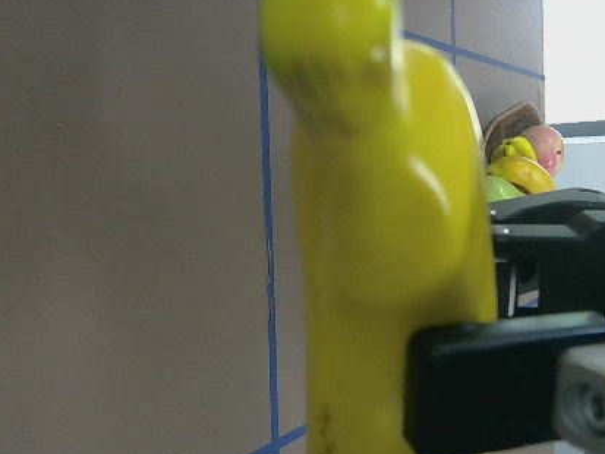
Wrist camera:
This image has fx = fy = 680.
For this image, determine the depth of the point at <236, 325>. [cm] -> 56.5
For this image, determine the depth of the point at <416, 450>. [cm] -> 12.5
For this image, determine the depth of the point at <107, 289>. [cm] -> 46.3
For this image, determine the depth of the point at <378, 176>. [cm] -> 11.8
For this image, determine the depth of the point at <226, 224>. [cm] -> 55.3
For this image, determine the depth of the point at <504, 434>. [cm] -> 12.2
